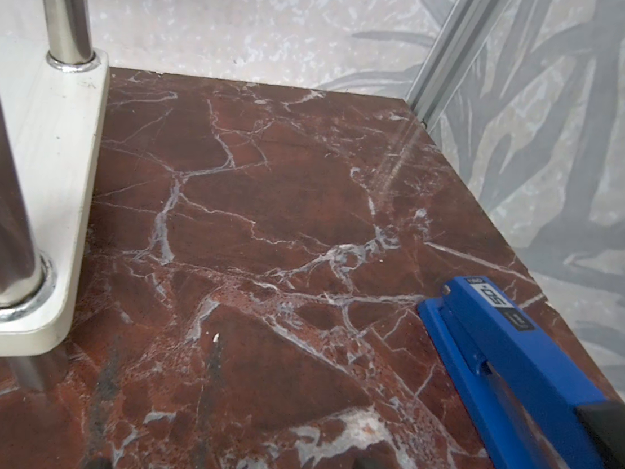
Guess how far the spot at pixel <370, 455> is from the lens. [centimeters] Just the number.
19.2

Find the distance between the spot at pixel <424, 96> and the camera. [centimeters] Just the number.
49.4

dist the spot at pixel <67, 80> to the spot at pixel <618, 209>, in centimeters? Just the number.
39.6

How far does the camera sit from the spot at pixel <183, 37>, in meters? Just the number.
0.386

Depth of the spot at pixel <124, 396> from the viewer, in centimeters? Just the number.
16.3

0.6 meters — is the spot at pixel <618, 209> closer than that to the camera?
yes

